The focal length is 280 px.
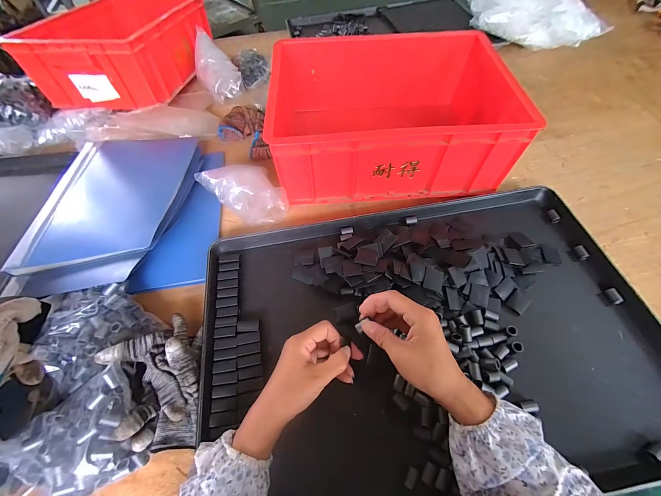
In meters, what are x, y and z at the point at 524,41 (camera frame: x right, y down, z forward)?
(0.532, -0.566, 0.777)

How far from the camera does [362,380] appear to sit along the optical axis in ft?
1.20

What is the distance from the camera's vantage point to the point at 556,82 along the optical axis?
720mm

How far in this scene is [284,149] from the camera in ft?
1.35

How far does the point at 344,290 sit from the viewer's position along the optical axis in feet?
1.38

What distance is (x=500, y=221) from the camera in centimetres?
49.8

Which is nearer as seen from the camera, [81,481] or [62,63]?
[81,481]

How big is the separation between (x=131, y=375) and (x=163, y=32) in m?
0.74

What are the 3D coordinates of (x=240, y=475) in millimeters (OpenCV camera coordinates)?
(-83, 209, 261)

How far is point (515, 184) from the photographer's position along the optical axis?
0.53 metres

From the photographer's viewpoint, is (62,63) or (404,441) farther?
(62,63)

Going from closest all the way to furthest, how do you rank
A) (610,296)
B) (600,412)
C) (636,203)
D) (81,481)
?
(81,481) < (600,412) < (610,296) < (636,203)

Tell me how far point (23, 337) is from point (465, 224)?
64.4cm

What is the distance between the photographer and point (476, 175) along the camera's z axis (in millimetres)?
482

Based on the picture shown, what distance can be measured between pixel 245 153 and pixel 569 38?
912 mm

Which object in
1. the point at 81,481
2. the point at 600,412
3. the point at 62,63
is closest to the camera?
the point at 81,481

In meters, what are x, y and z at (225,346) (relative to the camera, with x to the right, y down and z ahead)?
(-0.143, 0.135, 0.388)

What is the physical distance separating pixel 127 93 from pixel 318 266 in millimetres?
627

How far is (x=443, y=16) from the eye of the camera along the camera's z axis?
0.91 meters

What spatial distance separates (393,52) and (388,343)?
22.99 inches

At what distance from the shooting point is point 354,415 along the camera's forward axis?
0.35 metres

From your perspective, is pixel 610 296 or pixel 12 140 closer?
pixel 610 296

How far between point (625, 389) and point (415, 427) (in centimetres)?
26.9
